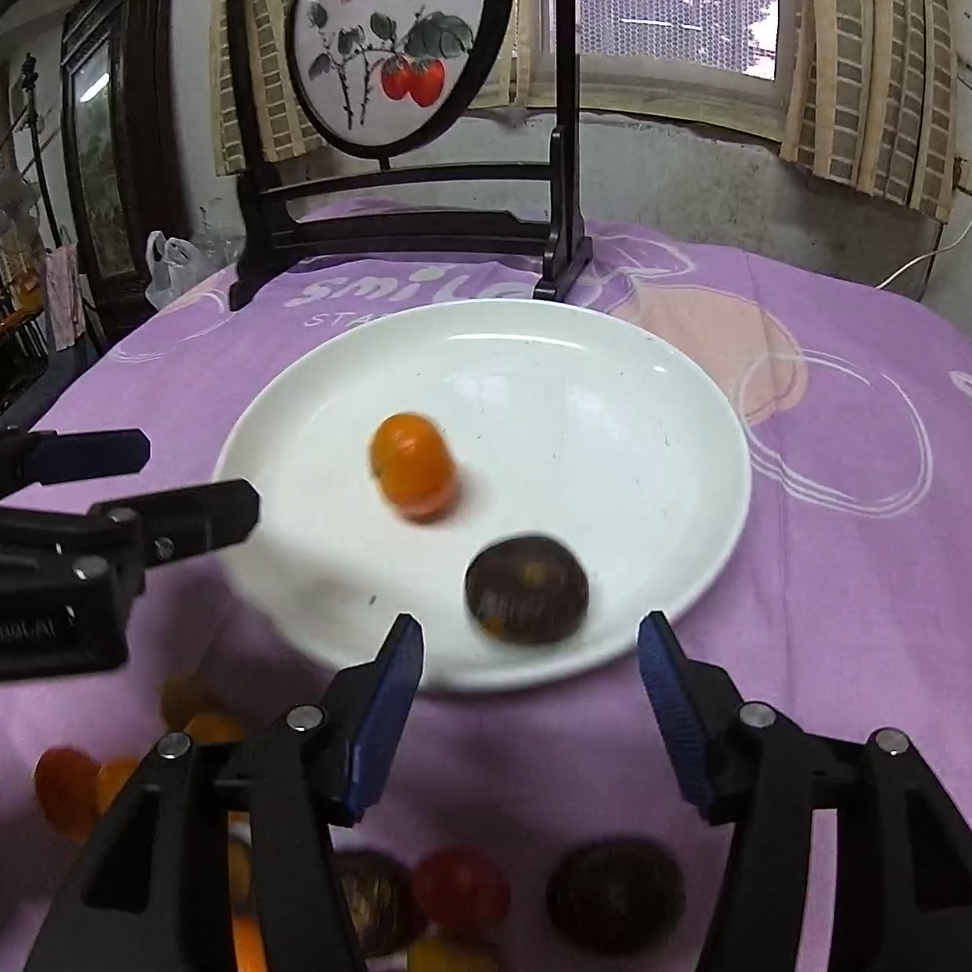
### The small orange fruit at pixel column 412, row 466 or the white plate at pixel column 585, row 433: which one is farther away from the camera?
white plate

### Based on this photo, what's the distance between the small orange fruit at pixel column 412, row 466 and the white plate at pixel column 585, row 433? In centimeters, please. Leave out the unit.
10.2

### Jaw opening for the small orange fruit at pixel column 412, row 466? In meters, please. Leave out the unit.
0.031

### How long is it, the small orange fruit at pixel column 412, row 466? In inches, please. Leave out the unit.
1.8

